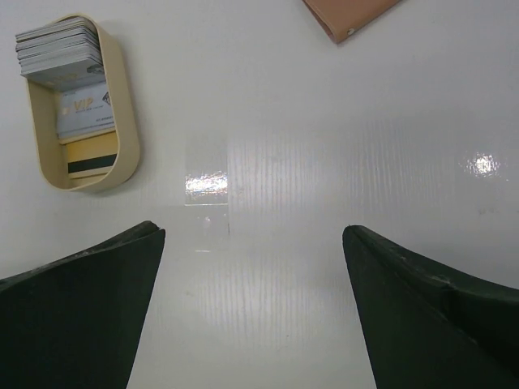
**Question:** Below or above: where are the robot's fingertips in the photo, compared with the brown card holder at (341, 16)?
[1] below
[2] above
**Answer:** [1] below

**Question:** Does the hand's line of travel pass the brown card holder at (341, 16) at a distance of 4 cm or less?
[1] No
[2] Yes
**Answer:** [1] No

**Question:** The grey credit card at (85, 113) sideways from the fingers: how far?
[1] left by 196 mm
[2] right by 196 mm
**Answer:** [1] left by 196 mm

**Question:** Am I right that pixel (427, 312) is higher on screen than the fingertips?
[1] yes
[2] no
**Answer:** [2] no

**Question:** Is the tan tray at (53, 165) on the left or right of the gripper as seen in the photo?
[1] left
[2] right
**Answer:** [1] left

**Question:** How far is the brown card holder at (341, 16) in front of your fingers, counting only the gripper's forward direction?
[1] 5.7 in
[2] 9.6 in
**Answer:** [2] 9.6 in

